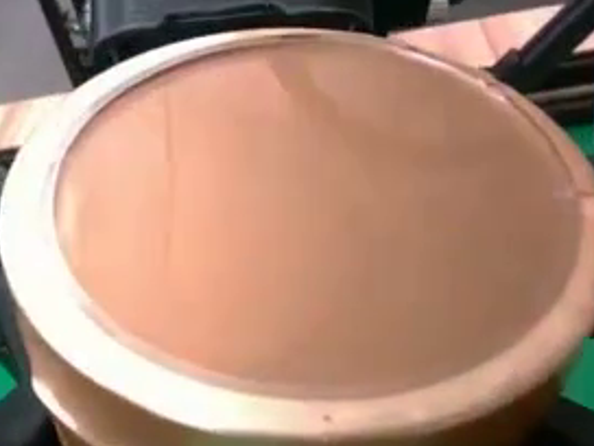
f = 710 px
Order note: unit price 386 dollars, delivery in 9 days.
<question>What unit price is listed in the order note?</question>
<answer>The listed unit price is 386 dollars.</answer>
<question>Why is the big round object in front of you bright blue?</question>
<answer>It isn't blue; it's tan.</answer>
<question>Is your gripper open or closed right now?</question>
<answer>I can't tell, because my gripper's fingers aren't clearly visible in this view.</answer>
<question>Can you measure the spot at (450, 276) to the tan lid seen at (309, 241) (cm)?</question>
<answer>1.4</answer>
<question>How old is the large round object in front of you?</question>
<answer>I can't tell its age from here.</answer>
